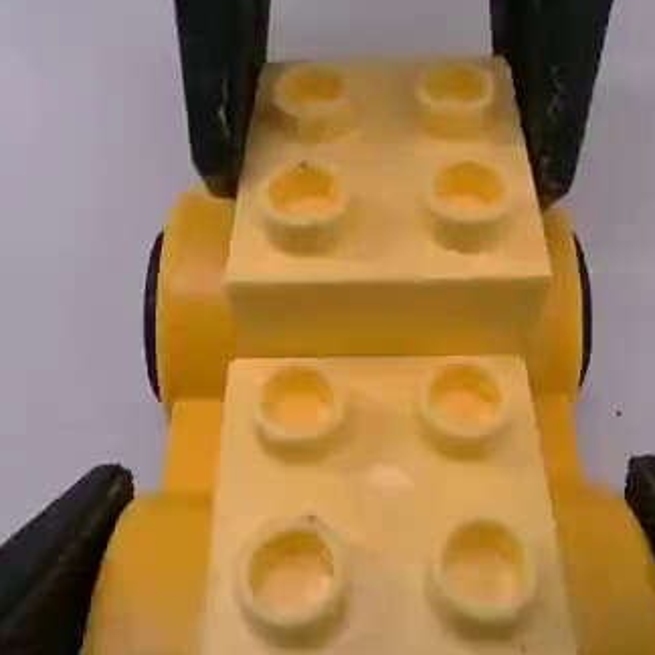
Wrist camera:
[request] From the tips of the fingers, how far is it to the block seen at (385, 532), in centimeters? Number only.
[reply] 2.5
